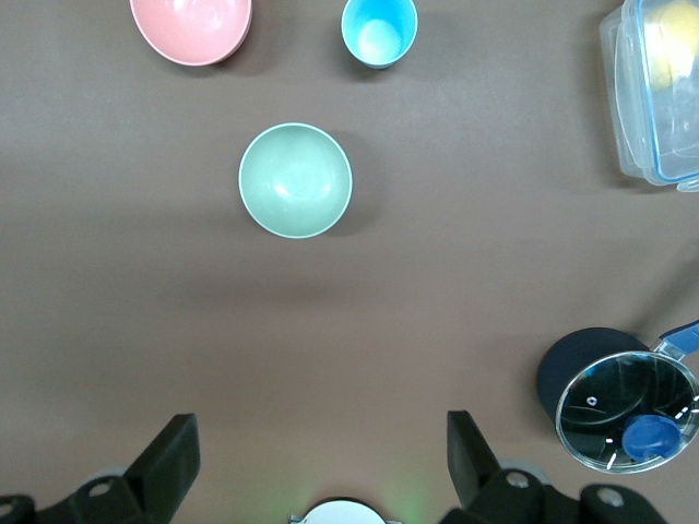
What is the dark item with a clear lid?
It is a pot with a blue handle and a blue lid knob.

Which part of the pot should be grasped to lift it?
Handle

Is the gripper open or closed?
The gripper is open, with its two fingers spread apart.

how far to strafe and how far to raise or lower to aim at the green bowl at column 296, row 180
0.057 m to the left, 0.122 m up

